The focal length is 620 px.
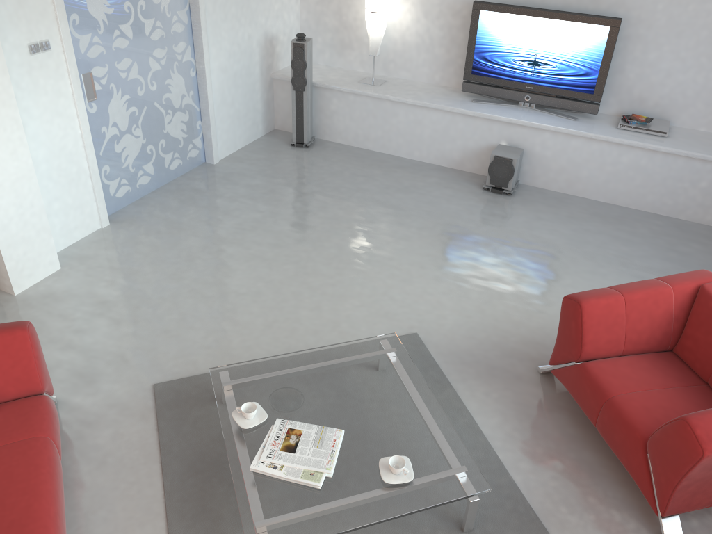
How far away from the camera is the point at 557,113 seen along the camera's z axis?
19.7 feet

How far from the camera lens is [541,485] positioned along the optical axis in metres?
3.15

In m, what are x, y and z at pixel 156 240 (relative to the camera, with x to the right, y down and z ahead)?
(-1.63, -0.22, 5.02)

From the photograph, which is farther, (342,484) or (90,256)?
(90,256)

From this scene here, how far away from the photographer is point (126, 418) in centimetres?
342

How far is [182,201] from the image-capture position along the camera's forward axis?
561 centimetres

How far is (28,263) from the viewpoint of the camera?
4.35 meters

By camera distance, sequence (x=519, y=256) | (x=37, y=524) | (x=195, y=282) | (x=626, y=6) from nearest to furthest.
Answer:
1. (x=37, y=524)
2. (x=195, y=282)
3. (x=519, y=256)
4. (x=626, y=6)

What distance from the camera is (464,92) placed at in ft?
21.4

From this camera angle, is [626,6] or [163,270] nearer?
[163,270]

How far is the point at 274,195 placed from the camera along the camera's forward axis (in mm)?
5782

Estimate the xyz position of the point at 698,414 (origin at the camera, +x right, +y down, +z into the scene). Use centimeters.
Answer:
(148, 64, 267)

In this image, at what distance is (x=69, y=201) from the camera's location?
479 cm

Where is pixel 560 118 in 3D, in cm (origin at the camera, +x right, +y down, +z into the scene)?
(197, -143, 593)

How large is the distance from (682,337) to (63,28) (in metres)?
4.47

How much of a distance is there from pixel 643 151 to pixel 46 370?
505cm

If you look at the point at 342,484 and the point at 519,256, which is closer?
the point at 342,484

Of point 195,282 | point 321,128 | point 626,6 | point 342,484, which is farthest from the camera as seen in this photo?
point 321,128

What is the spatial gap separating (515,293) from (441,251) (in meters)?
0.75

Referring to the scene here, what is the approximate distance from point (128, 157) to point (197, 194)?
0.69 m

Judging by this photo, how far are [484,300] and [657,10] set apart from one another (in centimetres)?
324

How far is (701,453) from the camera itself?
2.58m

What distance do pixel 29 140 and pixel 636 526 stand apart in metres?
4.43
